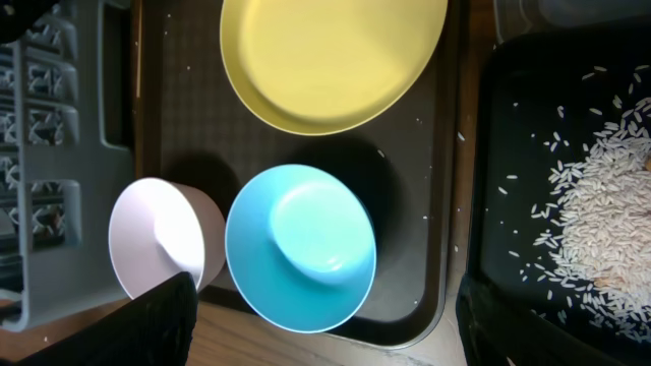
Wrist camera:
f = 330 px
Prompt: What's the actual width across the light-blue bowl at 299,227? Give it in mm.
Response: 115

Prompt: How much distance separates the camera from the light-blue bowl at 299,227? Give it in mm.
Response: 280

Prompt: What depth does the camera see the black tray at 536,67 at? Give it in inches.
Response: 8.5

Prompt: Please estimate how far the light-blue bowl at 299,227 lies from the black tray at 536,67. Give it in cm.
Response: 20.7

